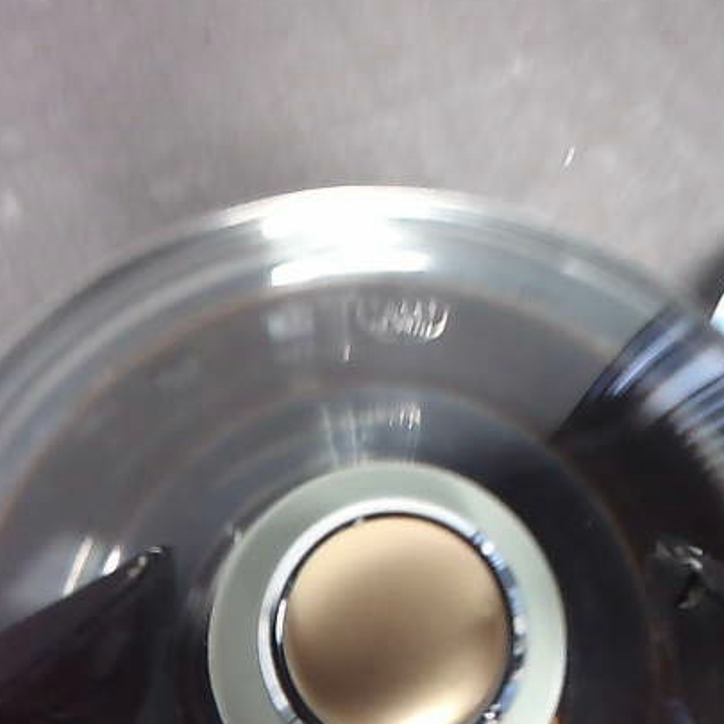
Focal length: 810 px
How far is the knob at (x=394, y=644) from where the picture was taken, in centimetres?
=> 14.0 centimetres
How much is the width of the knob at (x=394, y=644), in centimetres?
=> 3.9 centimetres
